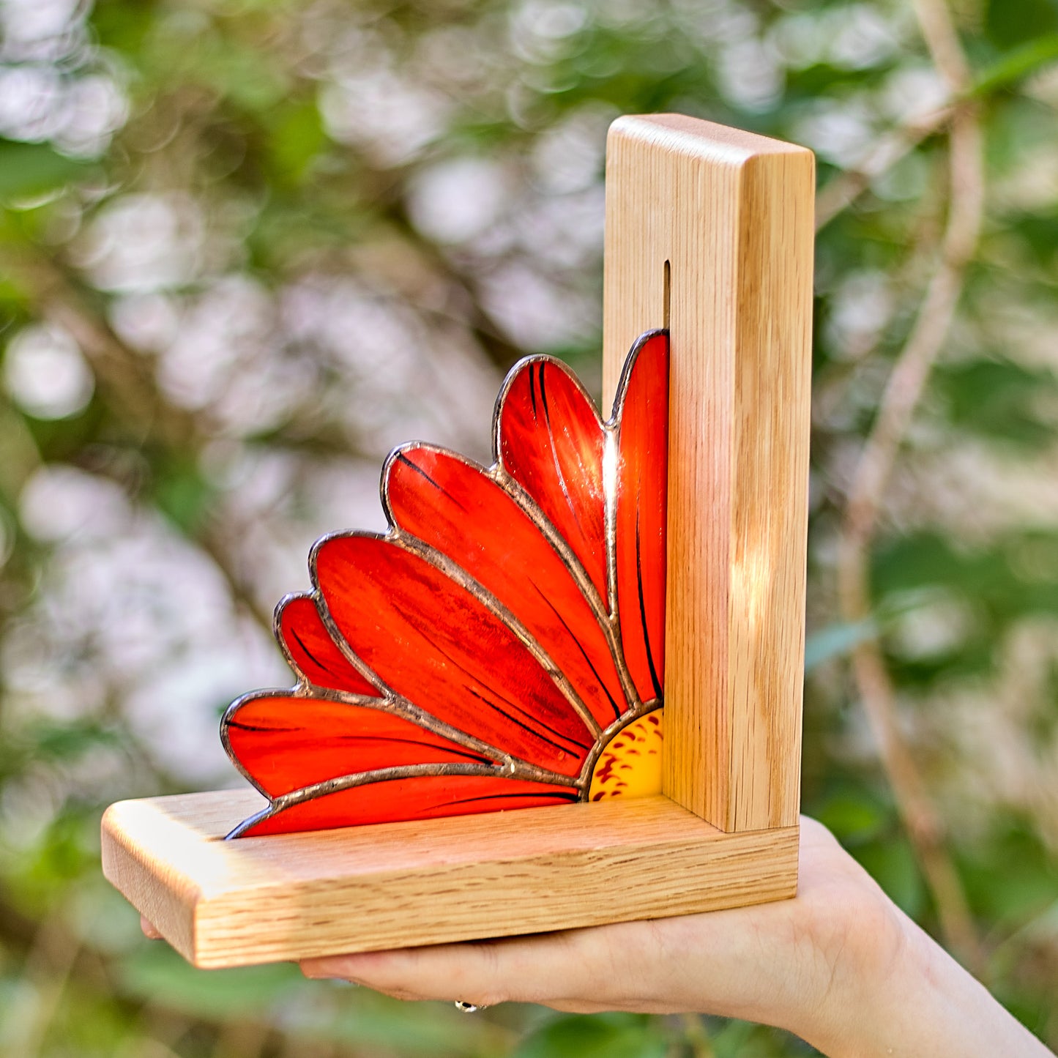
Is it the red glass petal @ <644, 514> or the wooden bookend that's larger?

The wooden bookend.

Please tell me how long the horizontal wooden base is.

Approx. 15.0 centimeters.

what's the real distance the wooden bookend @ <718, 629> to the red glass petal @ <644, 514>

Approx. 3.6 centimeters.

